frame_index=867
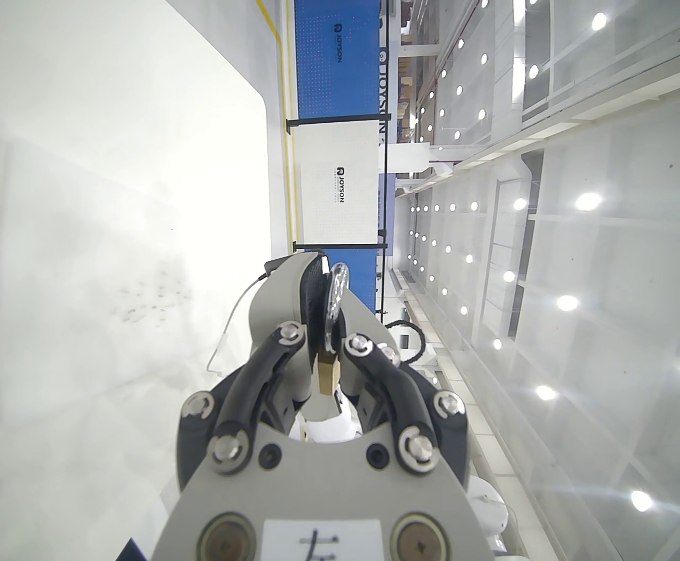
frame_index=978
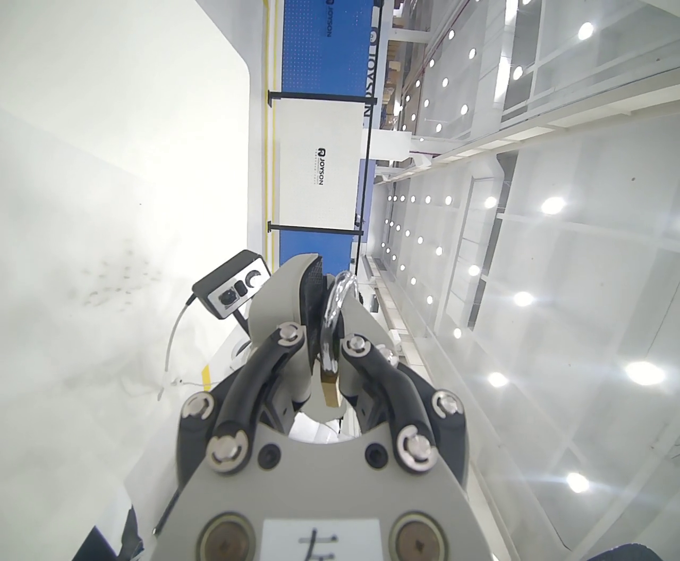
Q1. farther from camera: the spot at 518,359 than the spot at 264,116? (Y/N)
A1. Y

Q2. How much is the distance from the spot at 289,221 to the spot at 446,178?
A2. 6.45 m

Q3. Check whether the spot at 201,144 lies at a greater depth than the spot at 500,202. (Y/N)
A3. N

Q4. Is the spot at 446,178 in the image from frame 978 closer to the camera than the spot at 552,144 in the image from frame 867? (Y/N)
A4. N

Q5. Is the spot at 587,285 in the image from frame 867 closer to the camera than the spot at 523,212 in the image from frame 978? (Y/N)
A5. Y

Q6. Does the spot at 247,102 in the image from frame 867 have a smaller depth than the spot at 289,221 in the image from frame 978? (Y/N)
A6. Y

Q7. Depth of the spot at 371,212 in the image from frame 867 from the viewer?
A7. 3.05 m

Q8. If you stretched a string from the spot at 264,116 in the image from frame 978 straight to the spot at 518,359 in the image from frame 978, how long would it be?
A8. 6.51 m

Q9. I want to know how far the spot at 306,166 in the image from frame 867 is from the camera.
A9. 3.00 m

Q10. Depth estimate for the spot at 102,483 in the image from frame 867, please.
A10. 0.23 m

